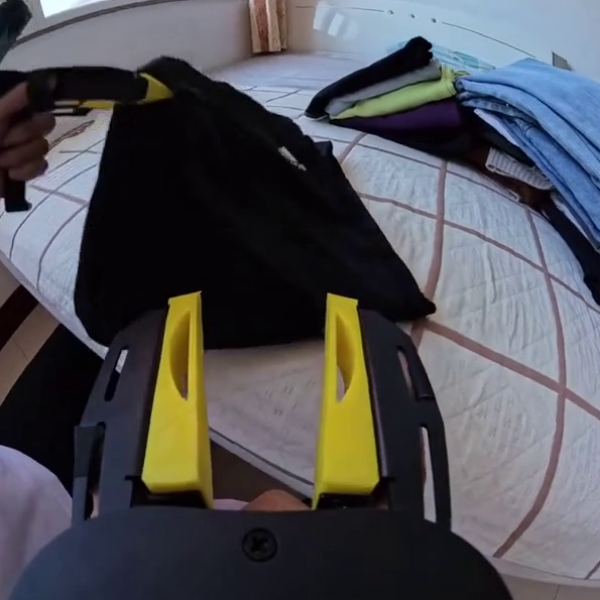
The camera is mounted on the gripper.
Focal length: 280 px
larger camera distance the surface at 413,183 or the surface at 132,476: the surface at 413,183
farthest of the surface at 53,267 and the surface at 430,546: the surface at 53,267
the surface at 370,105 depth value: 21.4 inches
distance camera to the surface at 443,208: 15.8 inches
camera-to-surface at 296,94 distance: 31.9 inches
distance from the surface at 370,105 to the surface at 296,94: 15.6 inches
